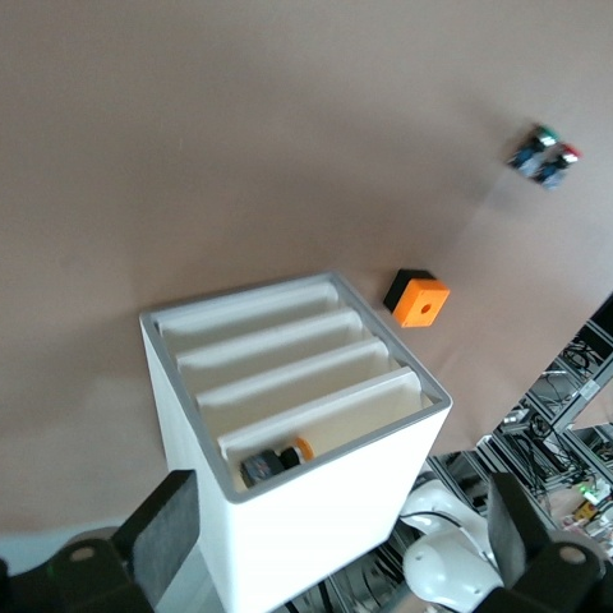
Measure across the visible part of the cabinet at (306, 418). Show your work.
Real size ~ 42.7 cm
Edge pixels: (277, 283), (339, 568)
Size in pixels = sqrt((339 - 277)**2 + (568 - 283)**2) = 292 px
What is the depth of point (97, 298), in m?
0.579
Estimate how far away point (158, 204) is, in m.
0.549
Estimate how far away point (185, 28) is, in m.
0.456
